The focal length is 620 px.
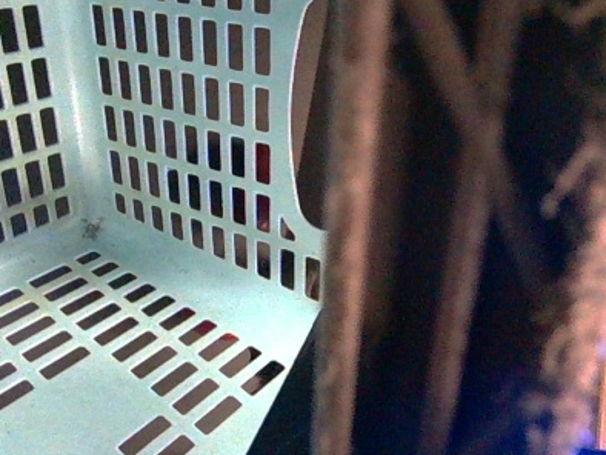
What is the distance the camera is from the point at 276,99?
0.873ft

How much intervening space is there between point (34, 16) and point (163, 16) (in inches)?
2.97

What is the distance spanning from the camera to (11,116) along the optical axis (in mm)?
312

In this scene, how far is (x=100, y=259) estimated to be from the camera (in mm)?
355

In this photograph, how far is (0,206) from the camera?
32.3cm

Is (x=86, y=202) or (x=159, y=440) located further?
(x=86, y=202)

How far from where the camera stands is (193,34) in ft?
0.901

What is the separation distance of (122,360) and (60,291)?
0.069m

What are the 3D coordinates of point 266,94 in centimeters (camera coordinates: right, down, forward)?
(-1.6, -5.9, 27.1)

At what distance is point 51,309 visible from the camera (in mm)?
321

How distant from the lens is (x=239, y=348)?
0.302 m

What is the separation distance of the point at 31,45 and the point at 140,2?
6.9 cm

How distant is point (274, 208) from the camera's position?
0.959ft

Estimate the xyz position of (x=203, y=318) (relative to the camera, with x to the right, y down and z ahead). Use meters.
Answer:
(-0.051, 0.046, 0.317)

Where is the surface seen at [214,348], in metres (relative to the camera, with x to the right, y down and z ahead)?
(-0.043, 0.059, 0.304)

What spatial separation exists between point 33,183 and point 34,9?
92mm

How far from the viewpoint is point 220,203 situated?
31.2 centimetres

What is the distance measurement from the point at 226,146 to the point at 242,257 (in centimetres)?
6.1

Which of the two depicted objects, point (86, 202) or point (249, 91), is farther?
point (86, 202)

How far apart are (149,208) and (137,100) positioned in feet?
0.208

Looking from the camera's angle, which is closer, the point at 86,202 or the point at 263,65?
the point at 263,65
